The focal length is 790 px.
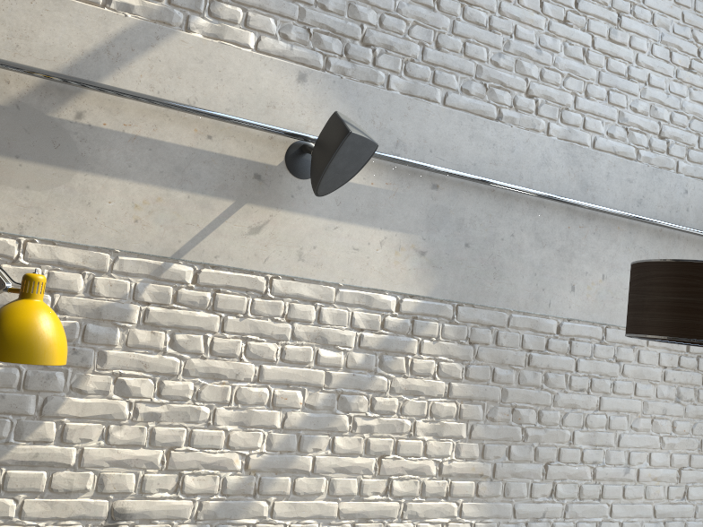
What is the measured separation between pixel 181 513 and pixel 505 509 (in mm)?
1348

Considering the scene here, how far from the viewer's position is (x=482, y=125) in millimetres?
3284

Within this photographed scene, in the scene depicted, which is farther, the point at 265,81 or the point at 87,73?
the point at 265,81

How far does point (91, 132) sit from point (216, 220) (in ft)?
1.64

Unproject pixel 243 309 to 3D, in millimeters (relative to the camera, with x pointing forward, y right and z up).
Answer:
(2806, -377, -160)

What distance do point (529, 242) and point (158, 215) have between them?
158 cm

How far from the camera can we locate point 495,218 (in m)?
3.30

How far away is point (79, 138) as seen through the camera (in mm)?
2568

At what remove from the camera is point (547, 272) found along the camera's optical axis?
3.42 m

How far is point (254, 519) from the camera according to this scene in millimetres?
2818

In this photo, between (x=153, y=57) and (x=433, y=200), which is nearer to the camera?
(x=153, y=57)

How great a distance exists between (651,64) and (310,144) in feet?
6.13

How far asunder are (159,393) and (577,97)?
7.25ft

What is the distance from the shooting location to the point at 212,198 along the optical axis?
109 inches

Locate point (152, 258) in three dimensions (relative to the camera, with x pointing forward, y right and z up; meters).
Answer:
(2.67, -0.66, 0.02)

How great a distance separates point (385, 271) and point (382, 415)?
549 millimetres

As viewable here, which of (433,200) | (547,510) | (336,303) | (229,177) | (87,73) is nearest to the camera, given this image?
(87,73)

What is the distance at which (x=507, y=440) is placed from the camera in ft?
10.9

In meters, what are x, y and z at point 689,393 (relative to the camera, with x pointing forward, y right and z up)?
(3.80, 1.63, -0.63)

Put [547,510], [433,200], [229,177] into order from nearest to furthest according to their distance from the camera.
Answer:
[229,177] → [433,200] → [547,510]

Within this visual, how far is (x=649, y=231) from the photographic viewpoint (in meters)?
3.71

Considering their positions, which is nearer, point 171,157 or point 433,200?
point 171,157

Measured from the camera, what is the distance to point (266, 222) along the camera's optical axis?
9.35 ft
